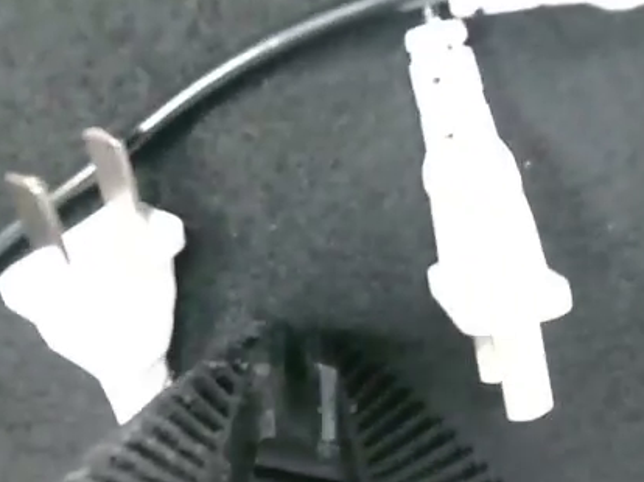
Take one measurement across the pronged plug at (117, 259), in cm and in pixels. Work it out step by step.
Actual size ≈ 2.5 cm
Edges: (31, 324), (175, 216)
Apparent size = sqrt((175 - 31)^2 + (324 - 216)^2) = 180 px
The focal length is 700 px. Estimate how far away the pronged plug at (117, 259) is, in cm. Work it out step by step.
Distance from the camera = focal length * actual size / apparent size = 700 * 2.5 / 180 = 9.7 cm
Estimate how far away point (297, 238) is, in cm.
10.7
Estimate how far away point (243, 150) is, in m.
0.10
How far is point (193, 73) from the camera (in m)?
0.10
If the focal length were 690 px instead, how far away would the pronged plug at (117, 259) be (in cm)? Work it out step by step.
Distance from the camera = focal length * actual size / apparent size = 690 * 2.5 / 180 = 9.6 cm
